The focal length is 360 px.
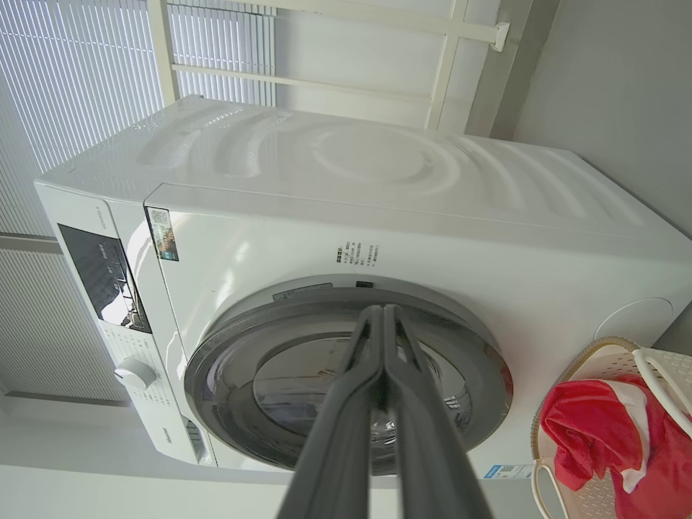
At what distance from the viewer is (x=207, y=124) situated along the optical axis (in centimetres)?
58.5

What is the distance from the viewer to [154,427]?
63.5 centimetres

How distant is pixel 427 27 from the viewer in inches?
38.89

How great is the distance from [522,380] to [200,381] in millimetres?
466

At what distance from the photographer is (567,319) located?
443 millimetres

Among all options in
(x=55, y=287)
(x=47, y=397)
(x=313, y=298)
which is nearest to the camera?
(x=313, y=298)

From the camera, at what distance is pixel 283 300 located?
40.4cm

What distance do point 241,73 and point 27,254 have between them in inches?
45.22

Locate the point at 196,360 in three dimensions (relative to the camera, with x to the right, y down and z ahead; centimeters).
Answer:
(-19.0, 12.9, 46.0)

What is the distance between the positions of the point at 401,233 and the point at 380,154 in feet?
0.716

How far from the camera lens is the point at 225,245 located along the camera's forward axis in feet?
1.332

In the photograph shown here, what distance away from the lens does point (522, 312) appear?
43.9 centimetres

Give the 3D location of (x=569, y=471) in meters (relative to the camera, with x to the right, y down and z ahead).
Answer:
(0.281, 0.268, 0.419)

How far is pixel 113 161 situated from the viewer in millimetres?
450

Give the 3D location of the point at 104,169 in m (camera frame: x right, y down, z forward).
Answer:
(-0.288, -0.107, 0.433)

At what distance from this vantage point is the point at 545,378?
0.514m

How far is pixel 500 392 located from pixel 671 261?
0.263 metres

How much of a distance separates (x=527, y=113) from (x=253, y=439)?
1.031 meters

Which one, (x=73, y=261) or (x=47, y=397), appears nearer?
(x=73, y=261)

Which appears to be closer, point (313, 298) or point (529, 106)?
point (313, 298)

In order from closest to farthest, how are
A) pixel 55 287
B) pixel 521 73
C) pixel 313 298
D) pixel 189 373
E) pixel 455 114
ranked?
1. pixel 313 298
2. pixel 189 373
3. pixel 521 73
4. pixel 455 114
5. pixel 55 287

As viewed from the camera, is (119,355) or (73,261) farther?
(119,355)

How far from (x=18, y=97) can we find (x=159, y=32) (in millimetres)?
600
